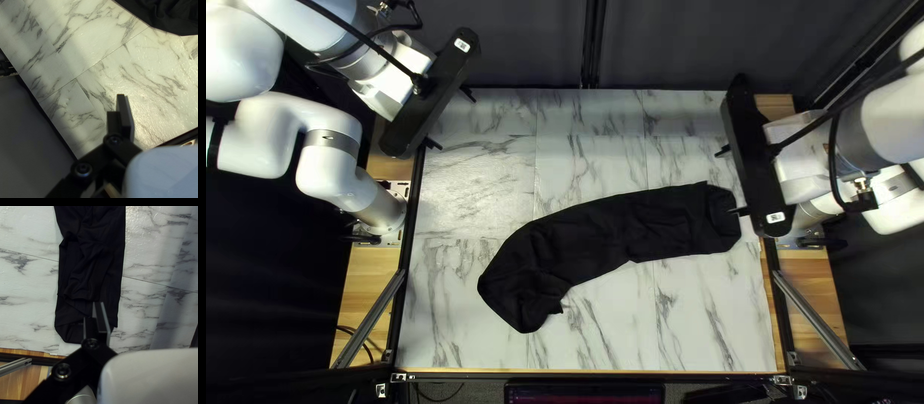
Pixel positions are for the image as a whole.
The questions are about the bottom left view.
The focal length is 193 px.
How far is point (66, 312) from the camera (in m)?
0.55
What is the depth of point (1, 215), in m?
0.48
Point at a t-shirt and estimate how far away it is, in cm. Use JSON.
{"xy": [91, 269], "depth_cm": 50.2}
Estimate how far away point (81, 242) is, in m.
0.50
